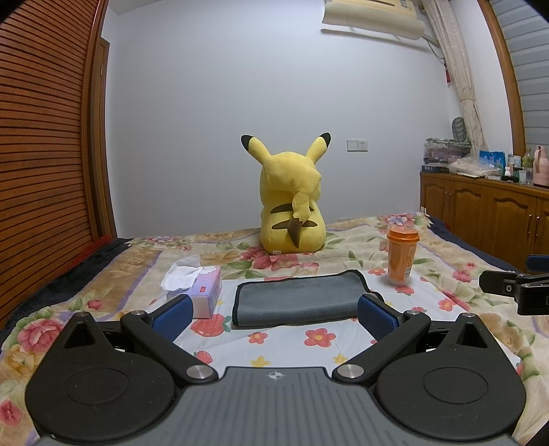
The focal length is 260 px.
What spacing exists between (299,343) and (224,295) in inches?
9.70

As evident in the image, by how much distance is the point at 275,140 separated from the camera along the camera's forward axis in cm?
177.0

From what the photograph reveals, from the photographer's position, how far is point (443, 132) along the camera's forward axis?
1.785 m

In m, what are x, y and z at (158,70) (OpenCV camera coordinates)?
(-0.932, -1.308, 1.513)

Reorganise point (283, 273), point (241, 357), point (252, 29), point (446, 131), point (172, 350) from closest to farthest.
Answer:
point (172, 350)
point (241, 357)
point (283, 273)
point (252, 29)
point (446, 131)

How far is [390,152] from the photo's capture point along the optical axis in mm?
1842

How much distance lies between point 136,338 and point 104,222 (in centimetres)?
105.7

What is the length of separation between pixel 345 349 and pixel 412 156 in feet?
6.510

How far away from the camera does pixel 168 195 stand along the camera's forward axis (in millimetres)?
1809

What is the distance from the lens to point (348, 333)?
424mm

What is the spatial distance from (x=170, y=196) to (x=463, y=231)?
216.3 cm

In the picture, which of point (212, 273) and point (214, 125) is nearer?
point (212, 273)

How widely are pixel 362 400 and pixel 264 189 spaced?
2.959 feet

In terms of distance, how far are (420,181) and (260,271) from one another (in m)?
1.822

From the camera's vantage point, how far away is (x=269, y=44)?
5.071ft

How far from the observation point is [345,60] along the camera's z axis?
1621mm

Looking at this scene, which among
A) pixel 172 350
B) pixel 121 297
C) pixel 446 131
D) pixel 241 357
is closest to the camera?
pixel 172 350

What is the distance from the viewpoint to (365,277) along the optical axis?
2.114 feet

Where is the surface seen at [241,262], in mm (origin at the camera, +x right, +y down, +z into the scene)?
(-118, 82, 820)

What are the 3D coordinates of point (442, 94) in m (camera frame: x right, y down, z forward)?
(1.498, -1.306, 1.686)

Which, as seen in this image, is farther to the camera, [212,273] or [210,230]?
[210,230]

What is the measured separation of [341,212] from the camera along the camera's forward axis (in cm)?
195.9

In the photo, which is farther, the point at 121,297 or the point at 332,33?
the point at 332,33
